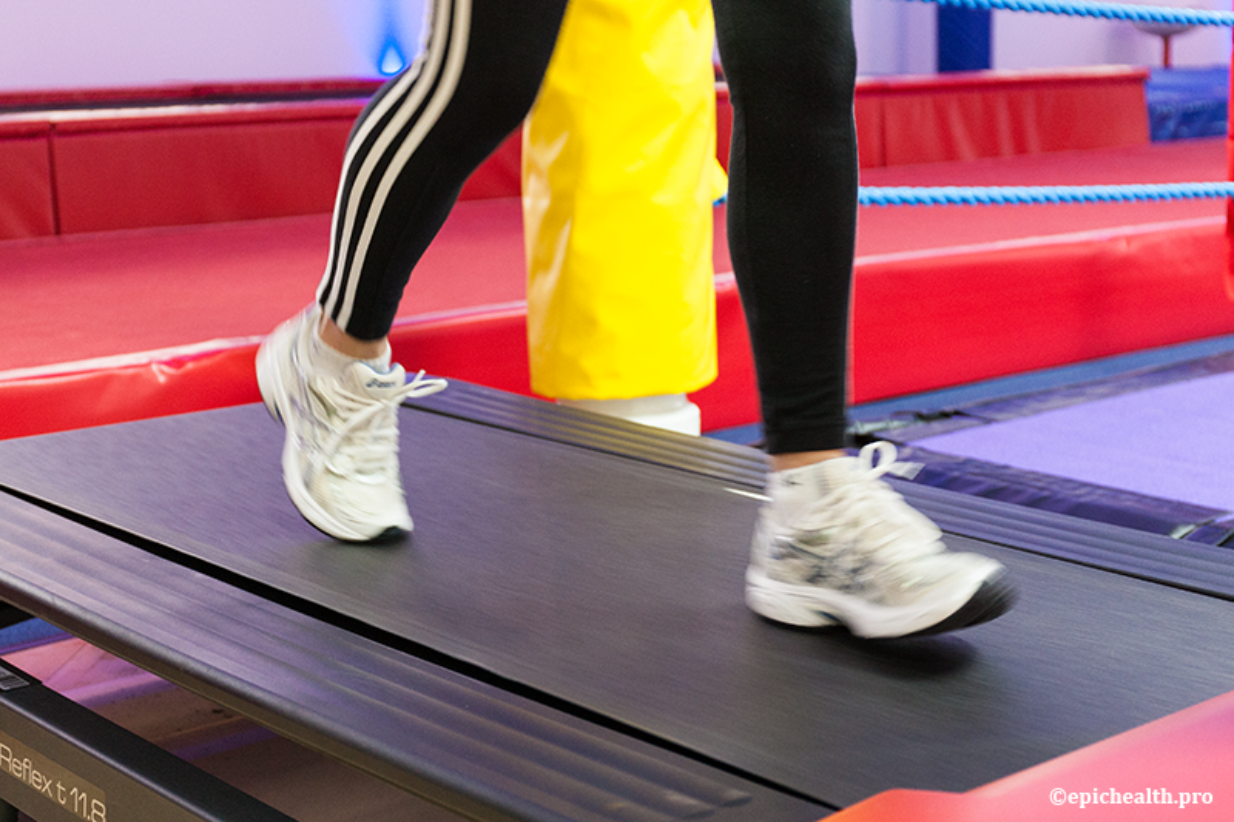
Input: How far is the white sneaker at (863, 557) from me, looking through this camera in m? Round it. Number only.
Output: 2.0
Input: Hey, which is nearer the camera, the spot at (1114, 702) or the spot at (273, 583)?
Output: spot at (1114, 702)
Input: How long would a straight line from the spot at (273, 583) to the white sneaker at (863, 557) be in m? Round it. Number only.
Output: 0.6
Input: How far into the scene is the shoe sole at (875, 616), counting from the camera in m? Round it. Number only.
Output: 1.9
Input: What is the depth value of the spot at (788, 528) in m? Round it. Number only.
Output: 2.0
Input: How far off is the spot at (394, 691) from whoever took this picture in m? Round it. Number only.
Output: 1.9
